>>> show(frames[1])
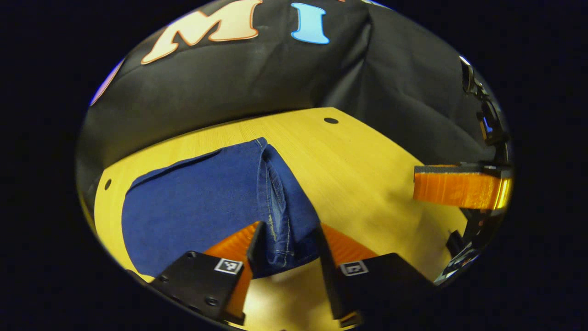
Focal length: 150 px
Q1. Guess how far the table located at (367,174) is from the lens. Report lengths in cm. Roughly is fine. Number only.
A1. 30

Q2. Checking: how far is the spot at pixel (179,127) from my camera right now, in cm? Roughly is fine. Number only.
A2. 34

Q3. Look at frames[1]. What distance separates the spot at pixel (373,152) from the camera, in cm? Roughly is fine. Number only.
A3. 37

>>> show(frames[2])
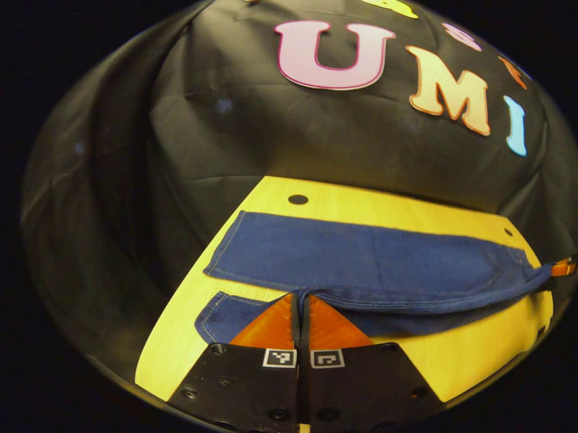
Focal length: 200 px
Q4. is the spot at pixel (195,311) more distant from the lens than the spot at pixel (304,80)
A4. no

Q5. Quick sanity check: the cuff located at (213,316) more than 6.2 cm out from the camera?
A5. yes

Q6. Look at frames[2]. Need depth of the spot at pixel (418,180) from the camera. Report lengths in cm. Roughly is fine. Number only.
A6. 31

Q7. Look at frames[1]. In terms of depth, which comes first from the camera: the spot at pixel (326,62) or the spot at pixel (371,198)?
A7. spot at pixel (371,198)

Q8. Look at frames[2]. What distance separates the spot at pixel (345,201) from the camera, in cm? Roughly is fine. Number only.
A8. 33

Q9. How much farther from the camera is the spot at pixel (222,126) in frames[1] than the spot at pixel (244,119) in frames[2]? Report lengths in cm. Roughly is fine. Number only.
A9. 11

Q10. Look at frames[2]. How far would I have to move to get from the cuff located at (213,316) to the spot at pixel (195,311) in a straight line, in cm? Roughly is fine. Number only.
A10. 3

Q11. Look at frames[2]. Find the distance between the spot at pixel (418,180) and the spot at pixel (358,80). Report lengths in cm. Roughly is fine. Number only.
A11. 24

